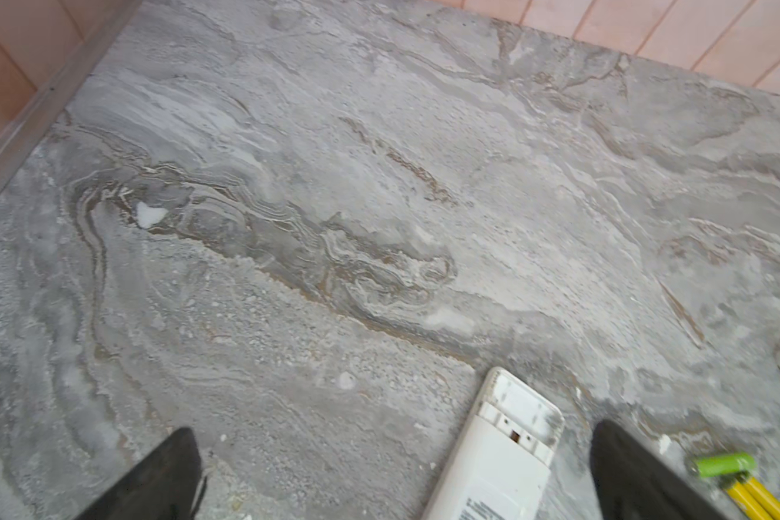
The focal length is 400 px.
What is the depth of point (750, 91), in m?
0.443
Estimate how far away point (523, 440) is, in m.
0.245
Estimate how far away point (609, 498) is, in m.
0.086
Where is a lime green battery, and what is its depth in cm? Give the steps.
Location: (724, 465)
Edges: (687, 469), (755, 460)
Span in pixels = sqrt((755 - 687)^2 + (469 - 460)^2) = 69 px
Actual span ≈ 4.4 cm
Depth = focal length * actual span / span in pixels = 400 * 4.4 / 69 = 25.5 cm
